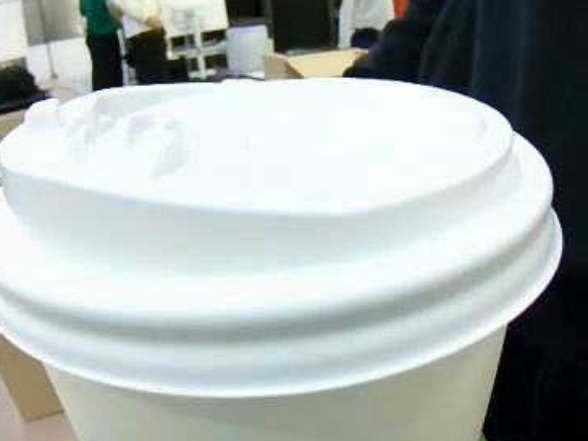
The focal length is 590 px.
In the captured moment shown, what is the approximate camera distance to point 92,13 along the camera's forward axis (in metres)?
4.14

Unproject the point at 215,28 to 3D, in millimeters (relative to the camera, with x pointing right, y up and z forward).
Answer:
(-663, 1669, 4888)

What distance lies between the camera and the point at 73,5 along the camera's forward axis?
5461mm

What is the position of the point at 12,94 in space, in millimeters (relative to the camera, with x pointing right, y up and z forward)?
(-983, 454, 1876)

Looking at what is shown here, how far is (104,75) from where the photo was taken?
4302mm

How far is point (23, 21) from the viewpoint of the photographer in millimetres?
5305

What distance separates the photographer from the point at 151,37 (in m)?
3.93

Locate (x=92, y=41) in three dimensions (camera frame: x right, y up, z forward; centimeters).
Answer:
(-153.8, 140.4, 423.6)

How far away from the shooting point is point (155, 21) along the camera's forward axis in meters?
3.88

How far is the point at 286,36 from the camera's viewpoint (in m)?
6.72

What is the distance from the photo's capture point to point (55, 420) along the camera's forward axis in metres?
0.42

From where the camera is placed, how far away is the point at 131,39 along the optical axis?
12.738 feet
